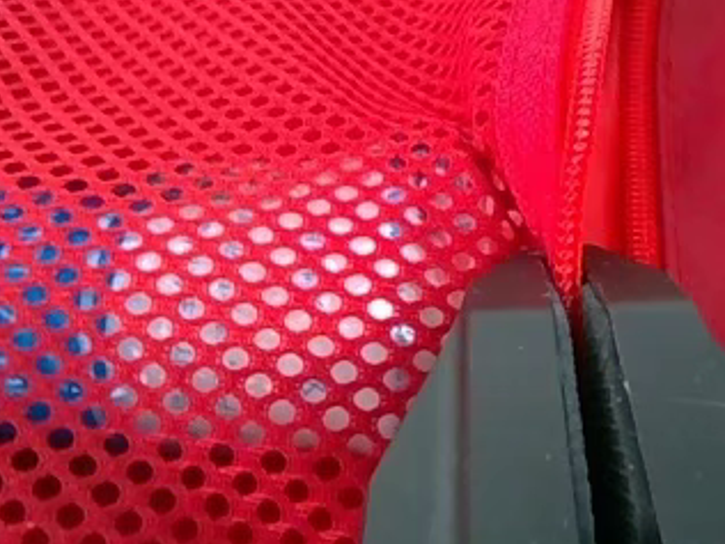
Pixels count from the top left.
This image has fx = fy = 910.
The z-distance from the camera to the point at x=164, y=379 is 102 millimetres.
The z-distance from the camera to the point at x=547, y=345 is 71 millimetres.
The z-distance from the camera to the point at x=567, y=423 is 65 millimetres.
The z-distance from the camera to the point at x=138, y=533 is 95 millimetres.
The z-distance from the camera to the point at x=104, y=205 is 117 millimetres.
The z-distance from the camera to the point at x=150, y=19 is 147 millimetres.
